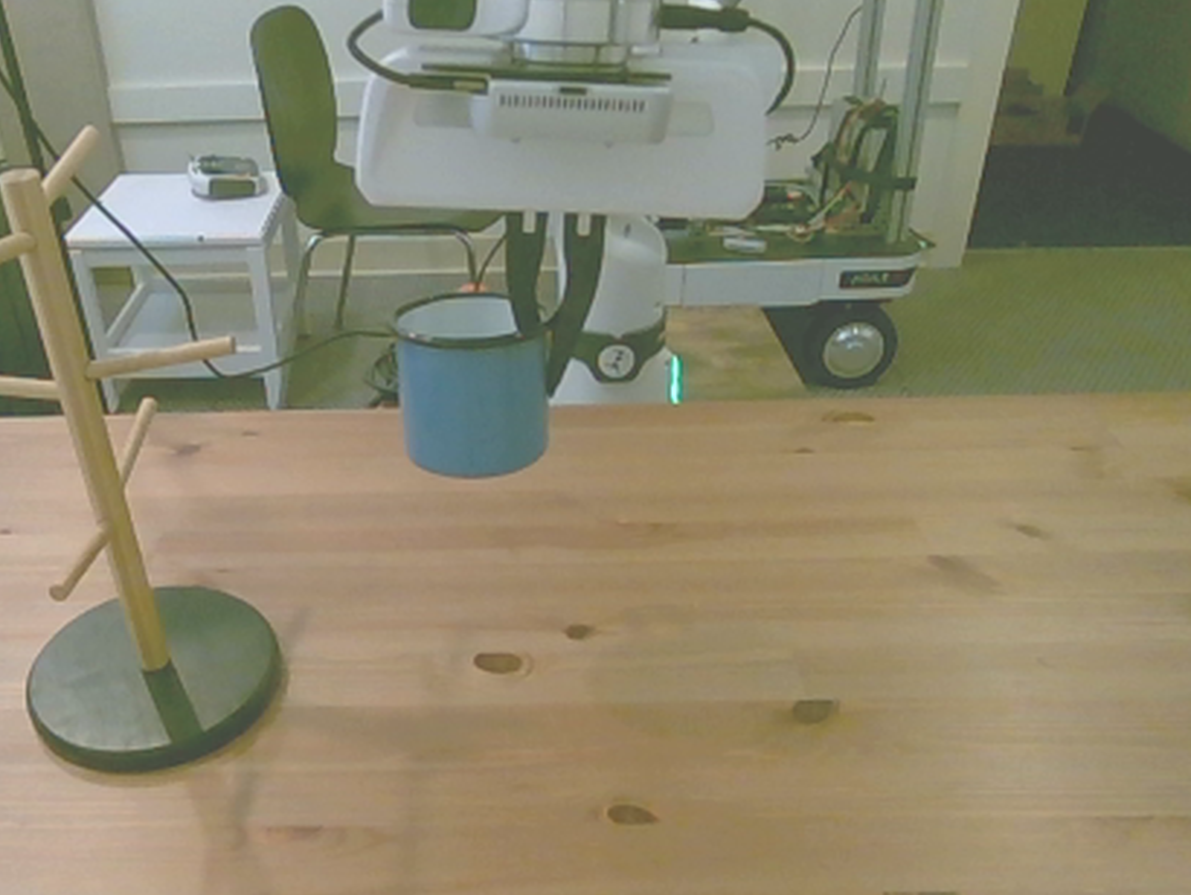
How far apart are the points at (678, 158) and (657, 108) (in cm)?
2.5
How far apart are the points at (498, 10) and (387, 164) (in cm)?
9.0
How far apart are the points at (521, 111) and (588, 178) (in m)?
0.046
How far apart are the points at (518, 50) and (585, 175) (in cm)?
6.7
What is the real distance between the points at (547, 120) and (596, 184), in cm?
3.9
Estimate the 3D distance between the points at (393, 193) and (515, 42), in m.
0.095
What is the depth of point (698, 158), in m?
0.545
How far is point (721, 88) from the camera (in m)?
0.531
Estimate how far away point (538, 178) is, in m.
0.553
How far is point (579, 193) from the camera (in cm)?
55.5
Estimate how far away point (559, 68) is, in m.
0.518
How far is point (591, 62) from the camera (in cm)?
51.8
